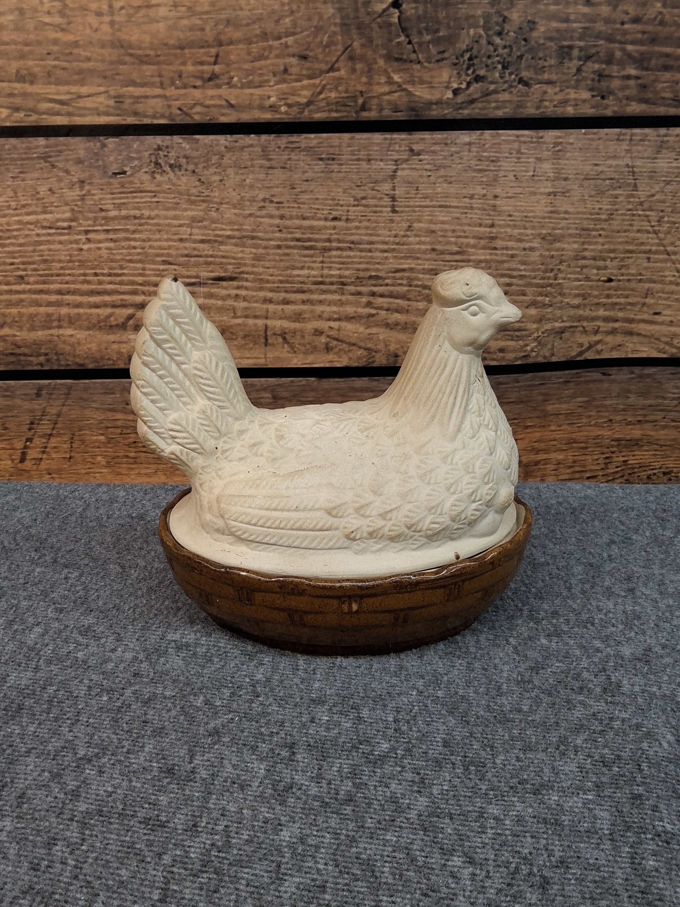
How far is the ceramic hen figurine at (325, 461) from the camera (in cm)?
35.4
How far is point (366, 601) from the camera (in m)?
0.365
